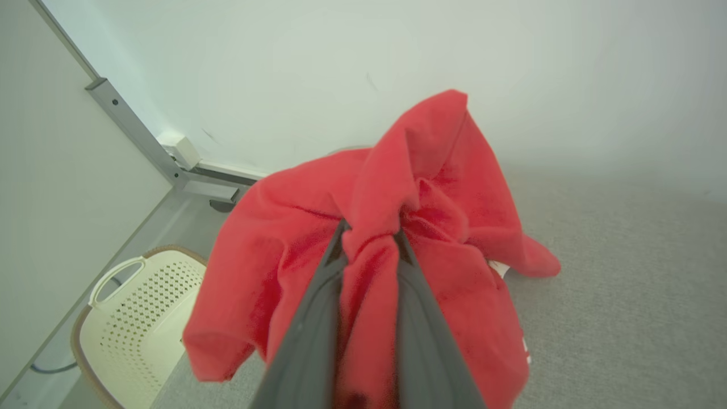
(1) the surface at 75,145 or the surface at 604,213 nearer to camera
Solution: surface at 604,213
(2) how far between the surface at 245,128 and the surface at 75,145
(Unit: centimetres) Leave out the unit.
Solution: 34.1
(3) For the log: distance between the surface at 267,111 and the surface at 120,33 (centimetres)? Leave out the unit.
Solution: 36.2
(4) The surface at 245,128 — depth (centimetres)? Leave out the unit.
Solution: 65.5
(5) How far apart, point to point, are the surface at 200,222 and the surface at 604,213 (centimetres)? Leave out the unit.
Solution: 92.3
